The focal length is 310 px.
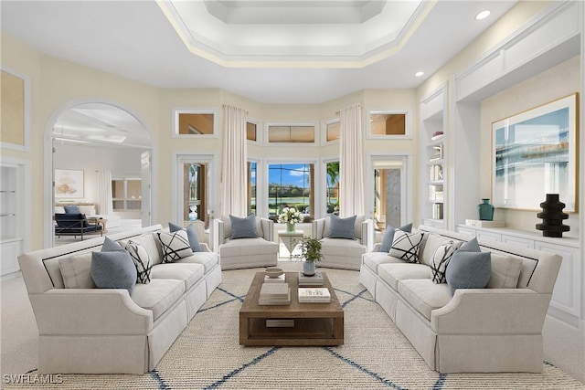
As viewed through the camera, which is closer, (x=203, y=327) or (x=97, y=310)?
(x=97, y=310)

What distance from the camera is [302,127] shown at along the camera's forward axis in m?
6.91

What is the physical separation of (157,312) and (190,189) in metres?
4.19

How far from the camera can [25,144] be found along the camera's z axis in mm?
4391

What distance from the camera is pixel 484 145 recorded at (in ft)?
15.0

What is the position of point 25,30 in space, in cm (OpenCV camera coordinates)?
(-343, -211, 396)

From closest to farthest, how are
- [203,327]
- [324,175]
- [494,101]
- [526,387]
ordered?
1. [526,387]
2. [203,327]
3. [494,101]
4. [324,175]

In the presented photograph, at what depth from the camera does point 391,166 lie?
620cm

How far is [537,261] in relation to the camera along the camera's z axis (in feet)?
6.97

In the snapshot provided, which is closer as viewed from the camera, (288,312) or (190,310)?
(288,312)

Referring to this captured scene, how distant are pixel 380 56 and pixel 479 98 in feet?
5.15

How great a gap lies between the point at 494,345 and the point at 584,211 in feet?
5.12

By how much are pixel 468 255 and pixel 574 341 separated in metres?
1.30

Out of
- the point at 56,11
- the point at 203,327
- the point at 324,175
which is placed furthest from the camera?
the point at 324,175

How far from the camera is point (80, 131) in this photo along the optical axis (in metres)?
8.25

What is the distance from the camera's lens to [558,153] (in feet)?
10.9

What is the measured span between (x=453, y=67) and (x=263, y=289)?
4370 millimetres

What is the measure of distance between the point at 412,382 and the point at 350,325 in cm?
88

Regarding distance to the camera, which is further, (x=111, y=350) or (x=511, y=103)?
(x=511, y=103)

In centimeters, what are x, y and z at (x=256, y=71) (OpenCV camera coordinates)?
(-60, -206, 517)

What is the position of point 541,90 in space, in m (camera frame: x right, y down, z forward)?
(2.86, -1.20, 3.55)

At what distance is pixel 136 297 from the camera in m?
2.35

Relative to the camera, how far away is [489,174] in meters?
4.45
